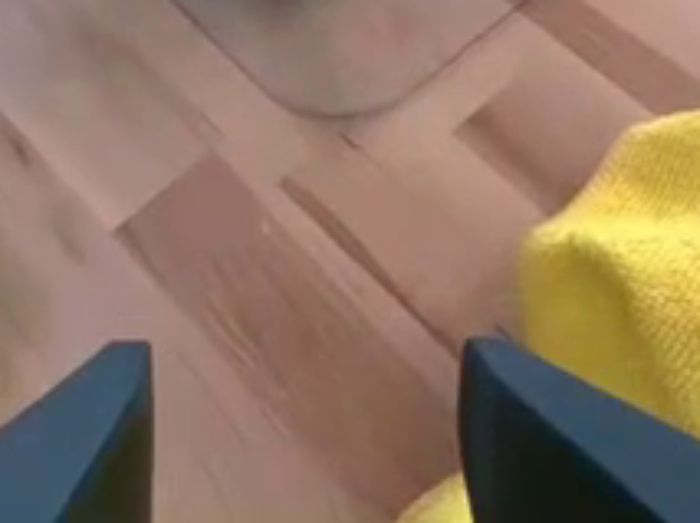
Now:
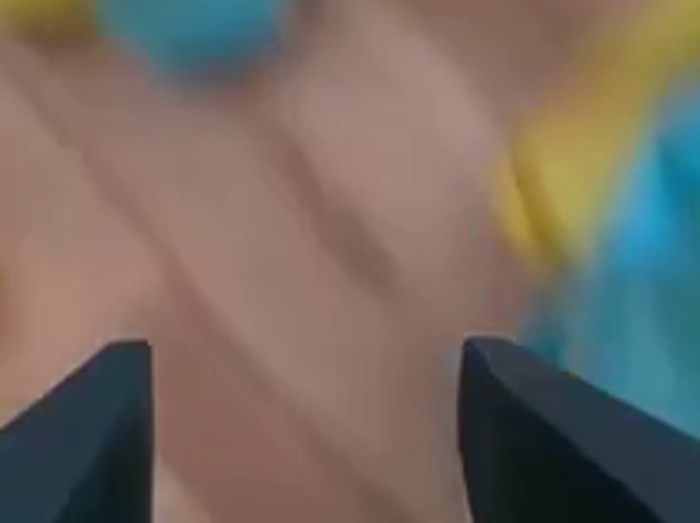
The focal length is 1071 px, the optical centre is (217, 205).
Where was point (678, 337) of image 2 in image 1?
out of view
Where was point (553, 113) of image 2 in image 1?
out of view
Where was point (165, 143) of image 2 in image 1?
out of view
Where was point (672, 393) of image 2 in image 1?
out of view
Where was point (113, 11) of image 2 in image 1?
out of view
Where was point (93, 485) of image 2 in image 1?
on the gripper
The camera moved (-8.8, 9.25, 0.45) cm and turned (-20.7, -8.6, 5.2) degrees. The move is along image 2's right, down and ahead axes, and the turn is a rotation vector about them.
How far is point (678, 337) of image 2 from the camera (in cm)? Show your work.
Match in image 1: out of view, so can't triangulate
Estimated depth ≈ 21.5 cm
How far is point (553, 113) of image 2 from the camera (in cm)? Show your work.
Match in image 1: out of view, so can't triangulate
Estimated depth ≈ 27.3 cm
